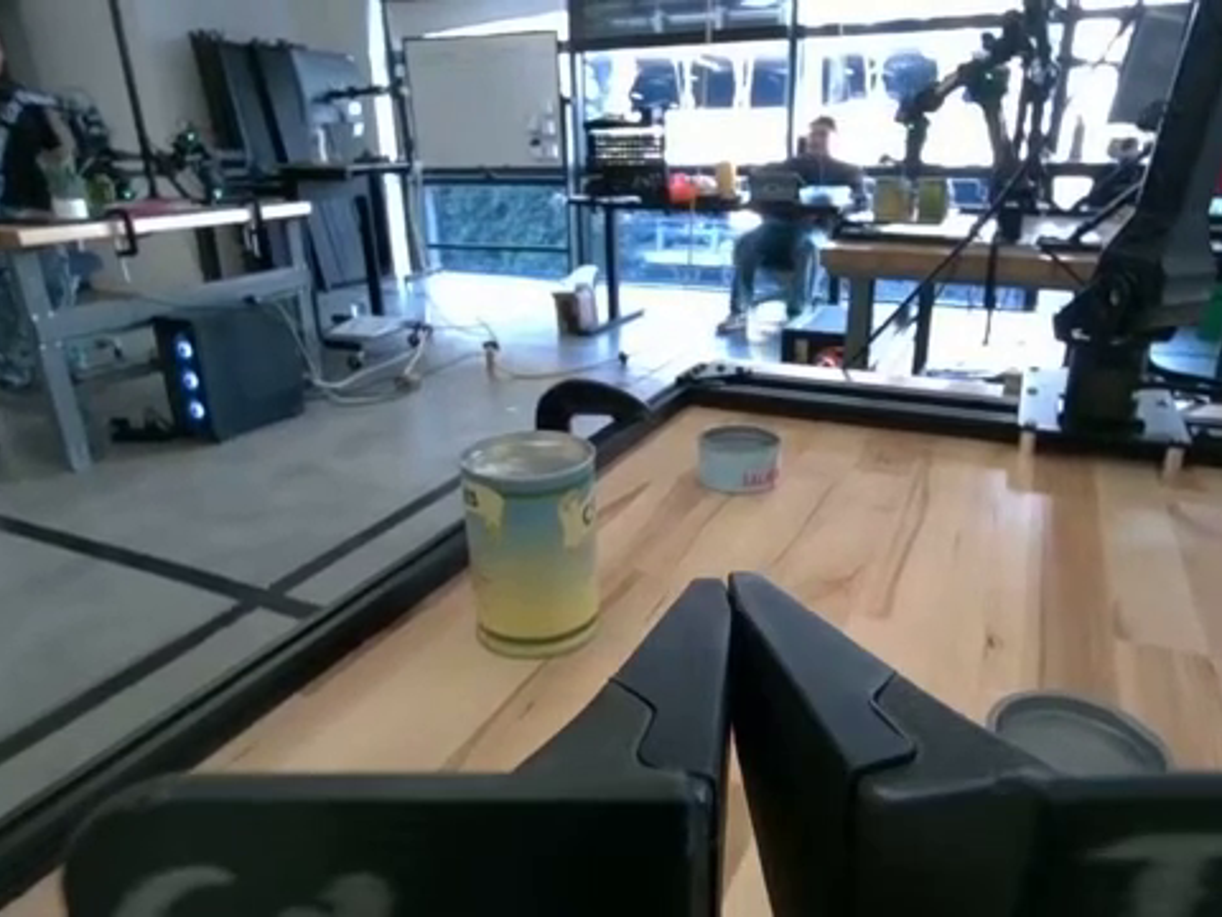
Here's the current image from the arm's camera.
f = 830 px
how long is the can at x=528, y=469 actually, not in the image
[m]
0.113
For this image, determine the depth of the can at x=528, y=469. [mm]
397
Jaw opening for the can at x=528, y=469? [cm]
6.2
